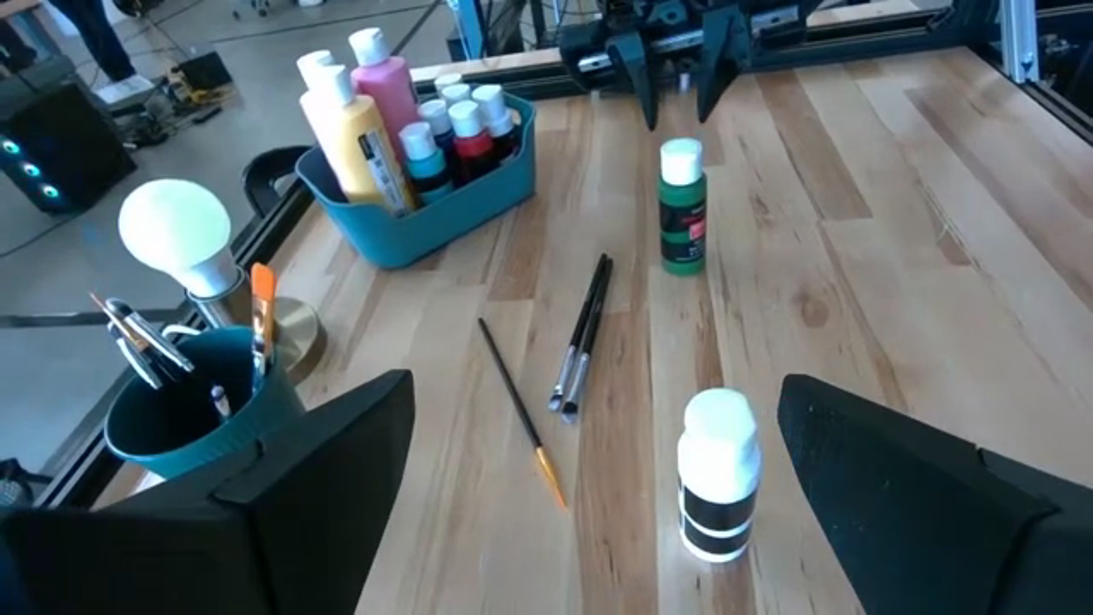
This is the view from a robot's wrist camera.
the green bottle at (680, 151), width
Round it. 3 cm
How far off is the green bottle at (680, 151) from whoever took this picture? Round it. 36 cm
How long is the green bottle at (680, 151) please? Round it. 10 cm
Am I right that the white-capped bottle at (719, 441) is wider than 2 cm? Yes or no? yes
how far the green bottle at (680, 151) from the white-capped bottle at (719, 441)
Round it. 22 cm
